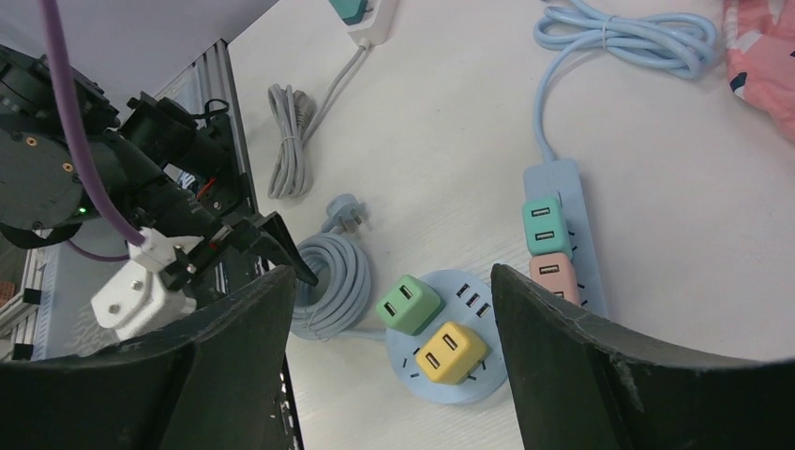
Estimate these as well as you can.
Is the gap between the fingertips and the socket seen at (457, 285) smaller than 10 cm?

Nope.

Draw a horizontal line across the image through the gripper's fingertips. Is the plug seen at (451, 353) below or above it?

Below.

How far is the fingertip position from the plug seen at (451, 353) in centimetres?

15 cm.

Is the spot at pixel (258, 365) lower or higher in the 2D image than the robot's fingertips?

Lower.

